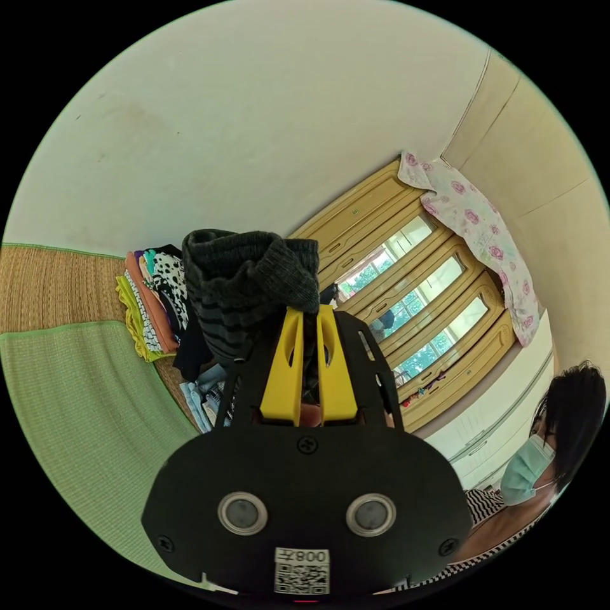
From the surface at <389, 341>, how far is the surface at <408, 306>? Round it. -> They're about 0.4 m apart.
Give me the direct distance from the surface at <392, 291> to the surface at <424, 410>. Round it. -> roughly 1.5 m
Let me know the depth of the surface at <417, 392>. Round it. -> The depth is 1.7 m.
If I'm looking through this camera, how far away is the surface at <392, 291>? Round it. -> Estimated at 1.6 m.
What distance is the surface at <457, 276> from the camera at? Round it. -> Estimated at 1.4 m.
How far from the camera would you say the surface at <393, 365> is? Round it. -> Estimated at 1.7 m.
